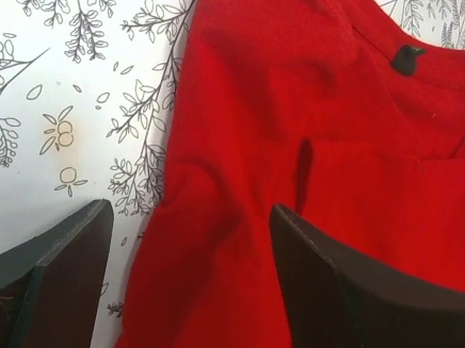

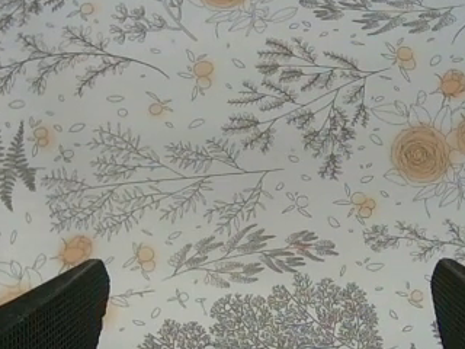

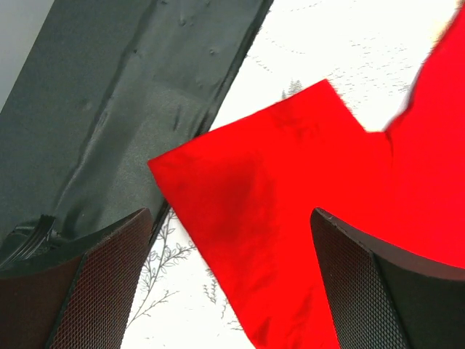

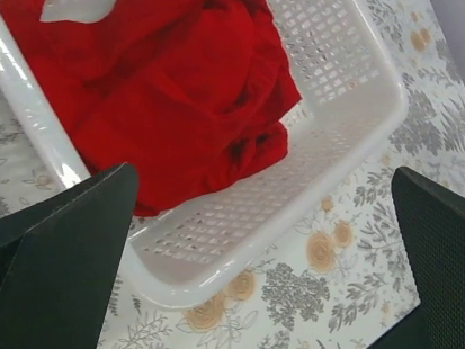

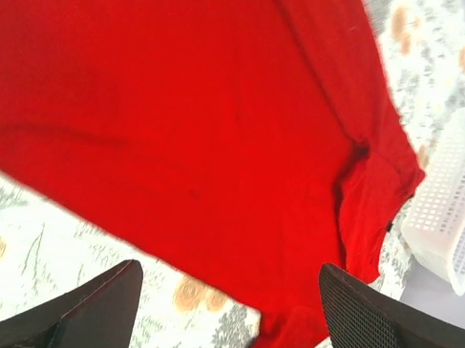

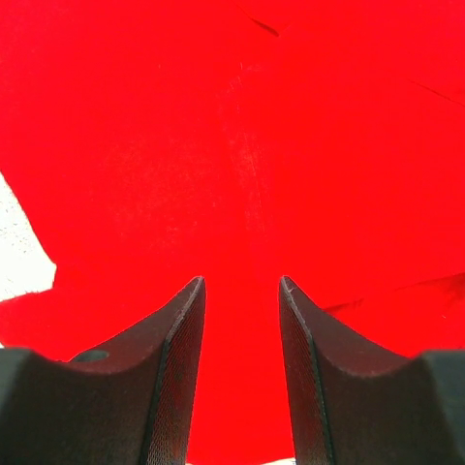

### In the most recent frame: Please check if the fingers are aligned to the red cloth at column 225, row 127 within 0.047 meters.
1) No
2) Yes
2

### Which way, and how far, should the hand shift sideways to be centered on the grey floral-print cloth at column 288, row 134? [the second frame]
0.010 meters to the right

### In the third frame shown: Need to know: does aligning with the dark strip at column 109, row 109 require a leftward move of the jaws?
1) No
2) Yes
2

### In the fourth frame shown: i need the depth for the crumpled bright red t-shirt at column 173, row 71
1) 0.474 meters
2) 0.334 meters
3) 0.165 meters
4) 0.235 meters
2

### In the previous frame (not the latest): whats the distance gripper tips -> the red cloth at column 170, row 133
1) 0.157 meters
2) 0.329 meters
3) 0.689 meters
1

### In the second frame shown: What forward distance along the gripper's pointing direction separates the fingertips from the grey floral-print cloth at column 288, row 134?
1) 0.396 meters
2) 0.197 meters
2

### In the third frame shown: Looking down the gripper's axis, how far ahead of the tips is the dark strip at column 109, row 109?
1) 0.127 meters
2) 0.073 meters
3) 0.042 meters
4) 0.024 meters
2

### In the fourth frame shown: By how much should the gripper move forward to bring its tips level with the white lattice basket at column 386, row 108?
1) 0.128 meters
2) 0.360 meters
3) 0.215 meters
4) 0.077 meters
3

